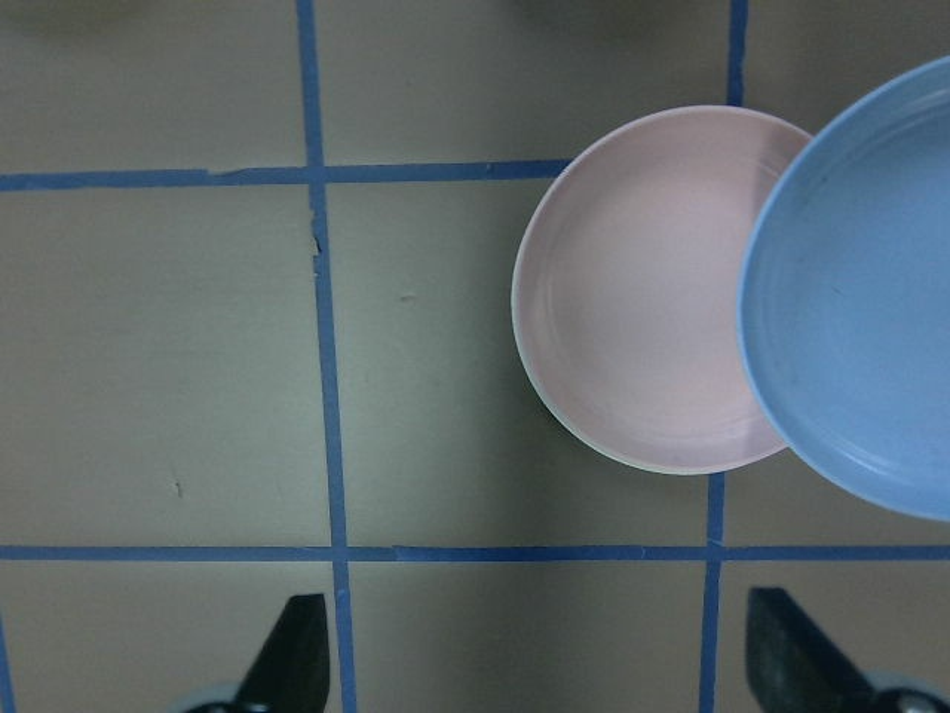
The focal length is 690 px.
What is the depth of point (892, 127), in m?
0.328
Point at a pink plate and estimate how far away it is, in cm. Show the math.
Position in the image: (640, 297)
Edges: (639, 469), (669, 110)
Apparent span = sqrt((669 - 639)**2 + (469 - 110)**2) = 360 px
Actual span ~ 20.4 cm
Distance = focal length * actual span / apparent span = 690 * 20.4 / 360 = 39.1 cm
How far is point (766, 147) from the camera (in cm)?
37.4
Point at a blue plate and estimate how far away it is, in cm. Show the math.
Position in the image: (870, 297)
Edges: (843, 112), (843, 487)
Apparent span = 487 - 112 = 375 px
Actual span ~ 18.3 cm
Distance = focal length * actual span / apparent span = 690 * 18.3 / 375 = 33.7 cm
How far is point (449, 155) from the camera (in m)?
0.406
